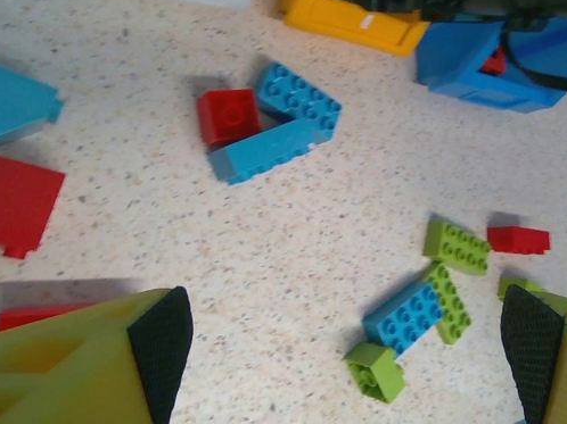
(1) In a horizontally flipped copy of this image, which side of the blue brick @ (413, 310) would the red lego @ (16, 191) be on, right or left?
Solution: right
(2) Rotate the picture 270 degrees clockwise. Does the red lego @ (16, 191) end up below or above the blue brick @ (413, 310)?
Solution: below
